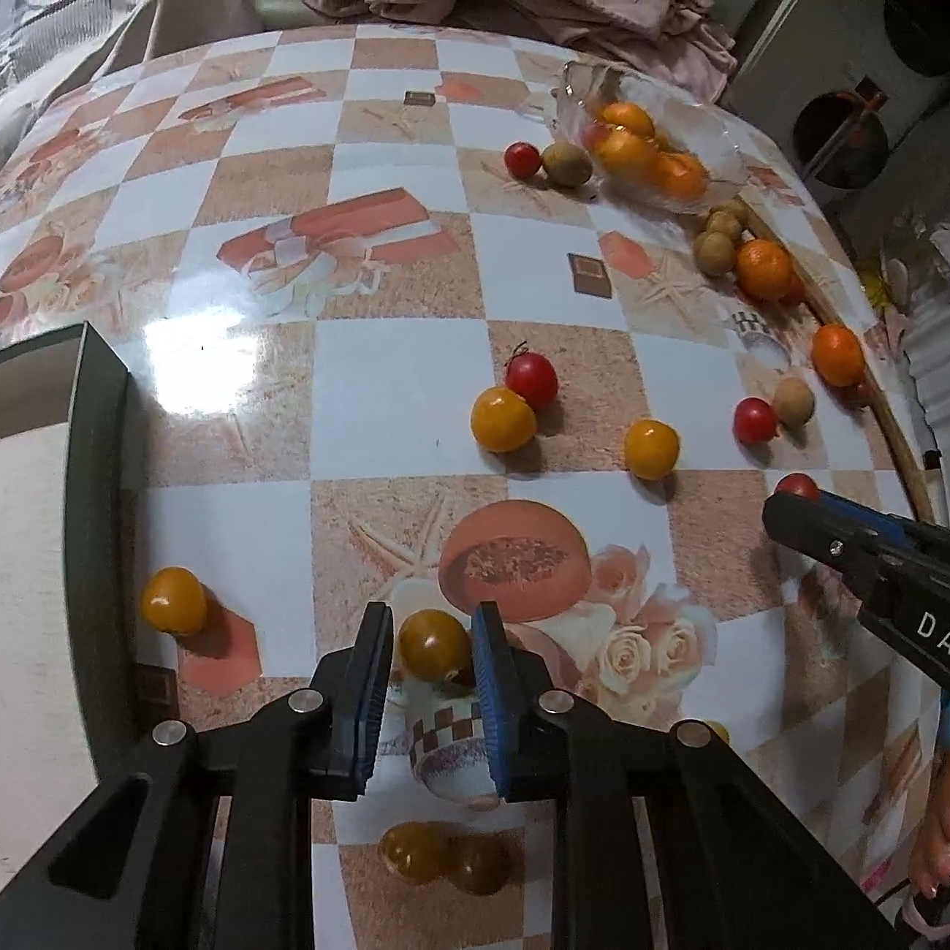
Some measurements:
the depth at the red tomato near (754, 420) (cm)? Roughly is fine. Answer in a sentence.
Looking through the camera, the red tomato near (754, 420) is about 16 centimeters away.

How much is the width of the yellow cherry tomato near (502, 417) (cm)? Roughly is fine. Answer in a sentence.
The true width of the yellow cherry tomato near (502, 417) is 2 centimeters.

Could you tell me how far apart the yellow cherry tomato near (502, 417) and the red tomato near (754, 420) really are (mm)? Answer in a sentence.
The yellow cherry tomato near (502, 417) and the red tomato near (754, 420) sit about 119 millimeters from each other.

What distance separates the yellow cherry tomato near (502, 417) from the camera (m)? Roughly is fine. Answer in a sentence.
The depth of the yellow cherry tomato near (502, 417) is 0.14 meters.

